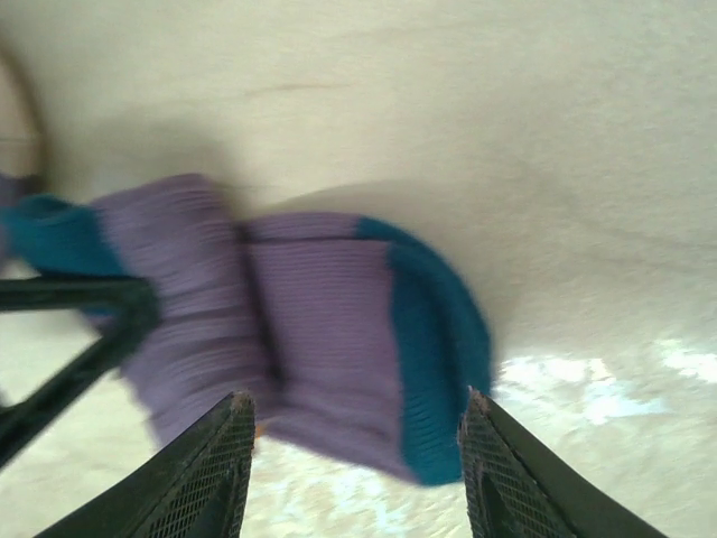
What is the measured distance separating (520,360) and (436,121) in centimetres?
7.6

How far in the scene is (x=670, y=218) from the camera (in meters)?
0.113

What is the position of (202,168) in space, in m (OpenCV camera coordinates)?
(-0.056, -0.036, 0.161)

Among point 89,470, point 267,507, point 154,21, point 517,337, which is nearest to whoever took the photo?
point 517,337

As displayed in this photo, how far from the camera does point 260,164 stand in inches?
5.98

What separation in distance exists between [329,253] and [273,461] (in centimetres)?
9.7

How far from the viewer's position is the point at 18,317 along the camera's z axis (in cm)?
22.0

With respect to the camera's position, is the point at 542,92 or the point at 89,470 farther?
the point at 89,470

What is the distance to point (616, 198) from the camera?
0.382ft

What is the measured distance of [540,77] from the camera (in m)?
0.116

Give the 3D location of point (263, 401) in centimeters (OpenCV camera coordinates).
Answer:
(-3.1, 4.5, 14.7)

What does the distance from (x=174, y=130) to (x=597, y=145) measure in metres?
0.140

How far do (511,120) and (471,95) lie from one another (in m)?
0.013

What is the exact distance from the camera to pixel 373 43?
0.130m

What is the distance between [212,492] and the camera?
77 millimetres

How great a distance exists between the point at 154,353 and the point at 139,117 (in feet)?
0.294

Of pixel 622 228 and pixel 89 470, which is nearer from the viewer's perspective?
pixel 622 228

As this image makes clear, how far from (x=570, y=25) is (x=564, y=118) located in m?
0.023

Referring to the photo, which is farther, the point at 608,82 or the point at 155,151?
the point at 155,151

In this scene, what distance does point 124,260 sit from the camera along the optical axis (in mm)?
135

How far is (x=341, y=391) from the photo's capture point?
14.5cm

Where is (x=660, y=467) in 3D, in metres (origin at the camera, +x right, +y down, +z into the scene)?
(0.089, 0.059, 0.128)

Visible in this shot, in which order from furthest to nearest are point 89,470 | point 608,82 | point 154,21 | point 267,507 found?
point 89,470 → point 267,507 → point 154,21 → point 608,82
